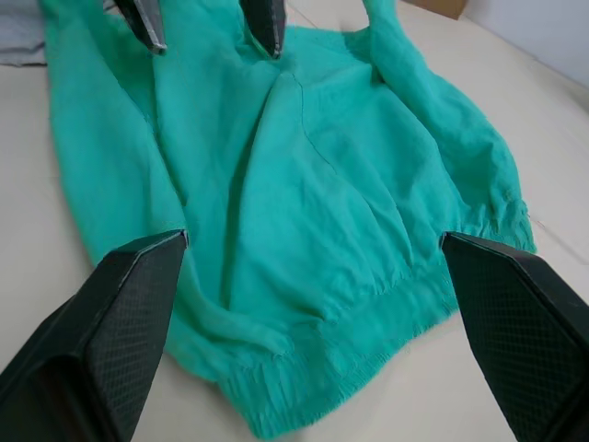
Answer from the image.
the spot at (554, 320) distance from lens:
0.059 m
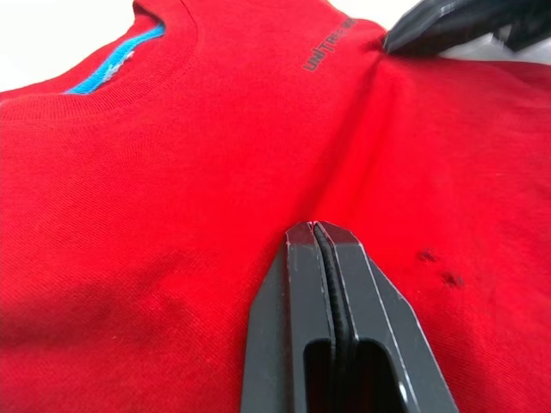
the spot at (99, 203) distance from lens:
0.090 m
